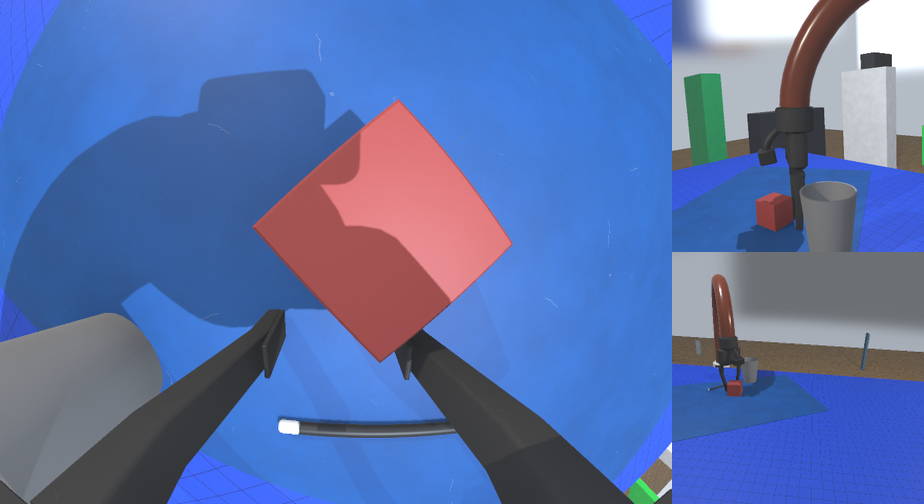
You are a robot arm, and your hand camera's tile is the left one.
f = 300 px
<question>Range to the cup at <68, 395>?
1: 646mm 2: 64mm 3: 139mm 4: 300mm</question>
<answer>2: 64mm</answer>
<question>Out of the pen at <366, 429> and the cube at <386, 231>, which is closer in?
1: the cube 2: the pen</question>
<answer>1: the cube</answer>
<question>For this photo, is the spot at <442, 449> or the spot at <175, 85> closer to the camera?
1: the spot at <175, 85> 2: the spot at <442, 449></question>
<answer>1: the spot at <175, 85></answer>
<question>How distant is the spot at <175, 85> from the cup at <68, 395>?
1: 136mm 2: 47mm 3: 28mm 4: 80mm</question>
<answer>1: 136mm</answer>
